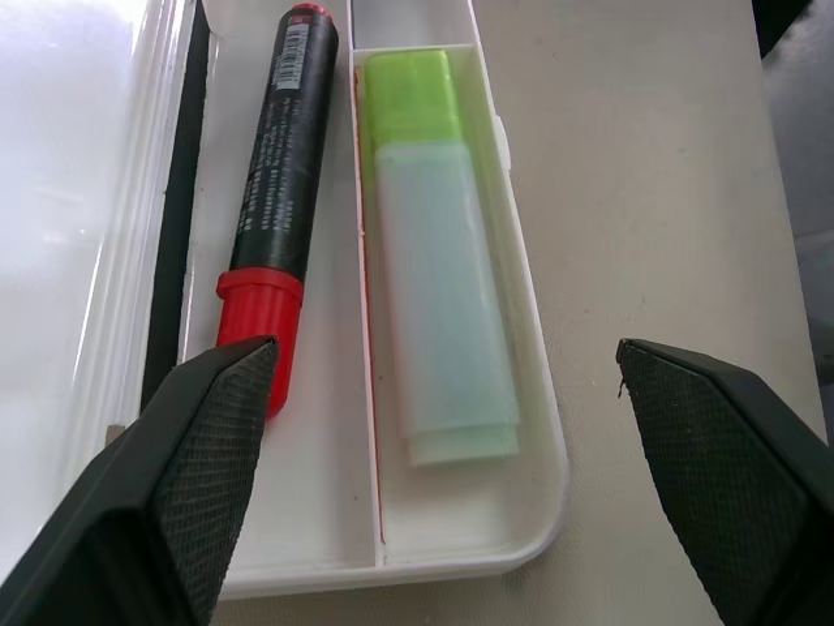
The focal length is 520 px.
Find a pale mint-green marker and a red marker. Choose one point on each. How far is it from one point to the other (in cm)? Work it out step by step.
Pale mint-green marker: pixel (456, 390), depth: about 11.3 cm
Red marker: pixel (262, 286), depth: about 11.6 cm
Offset in the image plane: about 4.9 cm
Depth offset = 11.6 - 11.3 = 0.3 cm
Distance = sqrt(offset in the image plane^2 + depth offset^2) = sqrt(4.9^2 + 0.3^2) = 4.9 cm
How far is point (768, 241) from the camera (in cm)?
14.1
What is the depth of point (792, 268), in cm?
13.7
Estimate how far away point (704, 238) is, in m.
0.14
